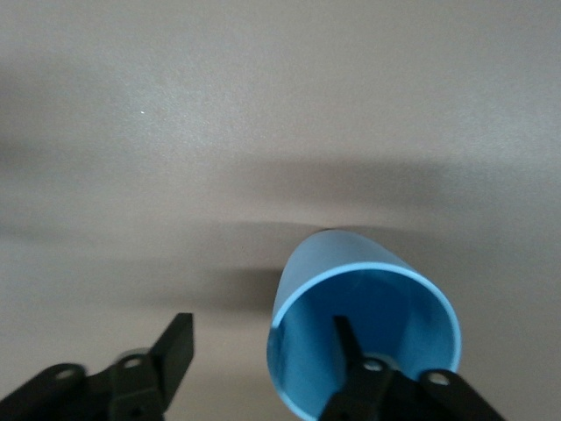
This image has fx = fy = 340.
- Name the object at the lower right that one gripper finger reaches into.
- A blue cup.
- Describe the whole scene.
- A blue cup sits on a plain greyish surface with soft shadows across it. Two black gripper fingers come in from the bottom edge, one at the left and the other overlapping the cup's opening. The rest of the surface is empty.
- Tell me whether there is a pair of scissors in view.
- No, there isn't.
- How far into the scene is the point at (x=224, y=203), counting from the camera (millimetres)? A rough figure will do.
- It's 232 millimeters away.
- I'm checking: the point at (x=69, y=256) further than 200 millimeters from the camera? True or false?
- True.
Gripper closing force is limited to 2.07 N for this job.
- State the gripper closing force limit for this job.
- 2.07 N
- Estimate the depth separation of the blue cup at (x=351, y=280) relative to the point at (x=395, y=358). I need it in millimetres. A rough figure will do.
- 64 millimeters more distance.
